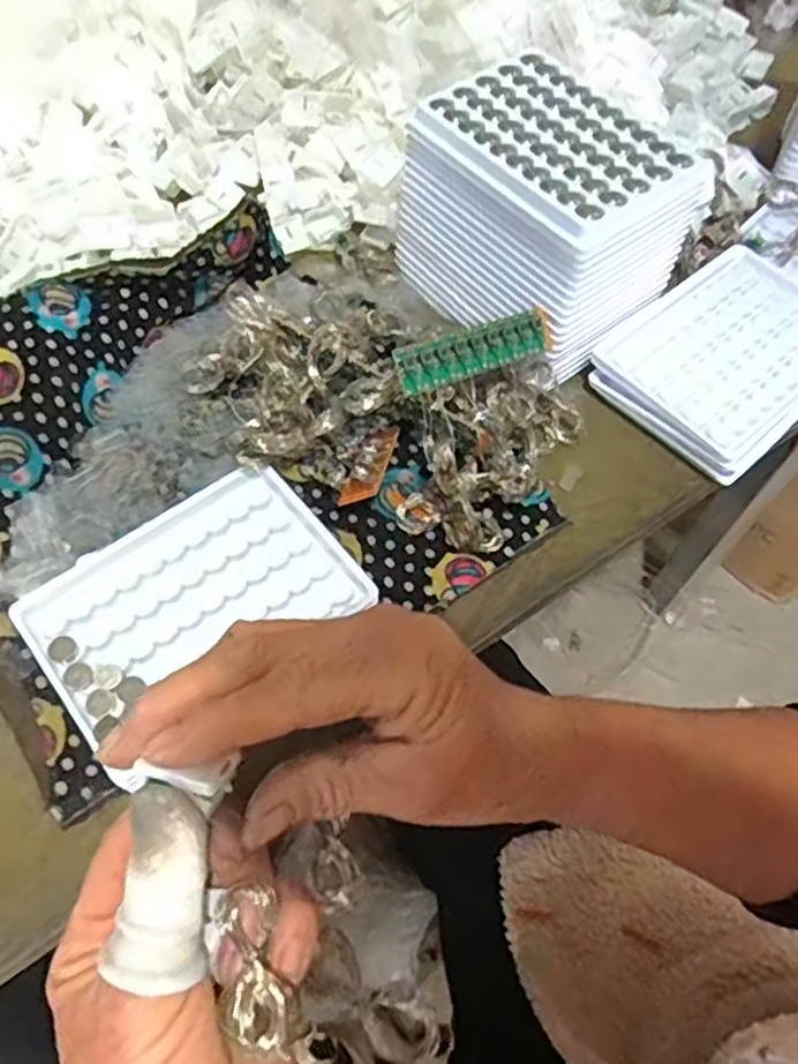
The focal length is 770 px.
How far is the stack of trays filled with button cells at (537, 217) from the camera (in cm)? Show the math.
Edge pixels: (408, 125), (663, 290)
Real size: about 16.6 cm
Size in the image = sqrt((663 - 408)^2 + (290 - 125)^2) = 304 px
Depth = focal length * real size / size in the image = 770 * 16.6 / 304 = 42.0 cm
